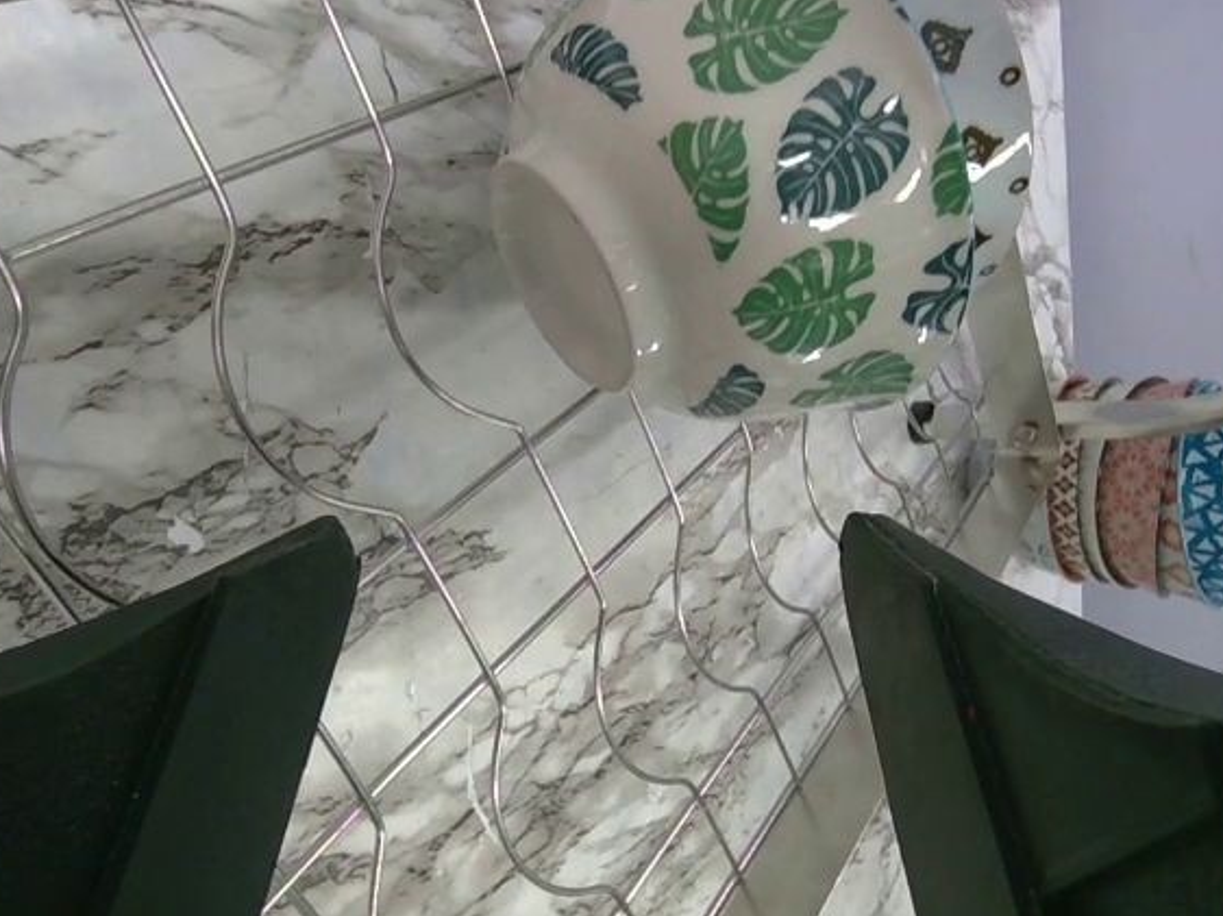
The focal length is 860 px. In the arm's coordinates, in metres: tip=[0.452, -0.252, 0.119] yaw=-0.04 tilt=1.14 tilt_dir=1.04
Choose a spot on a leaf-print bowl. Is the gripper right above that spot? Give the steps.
Leaf-print bowl: at (771, 177)
Spot straight below the gripper: (323, 515)
Offset right in the image: about 0.011 m
Offset up in the image: about 0.058 m
Image right, in the arm's axes = (cos(yaw), sin(yaw)) = (cos(-0.04), sin(-0.04)) = (0.999, -0.040)
Image up, in the arm's axes = (-sin(yaw), cos(yaw)) = (0.040, 0.999)
Move = offset right * image right + offset up * image up = 0.011 * (0.999, -0.040) + 0.058 * (0.040, 0.999) = (0.013, 0.058) m
Target = tip + move = (0.452, -0.252) + (0.013, 0.058) = (0.465, -0.194) m
Distance to move = sqrt(0.013^2 + 0.058^2) = 0.059 m
Lined up (within 0.02 m)? 0.059 >= 0.02, so no
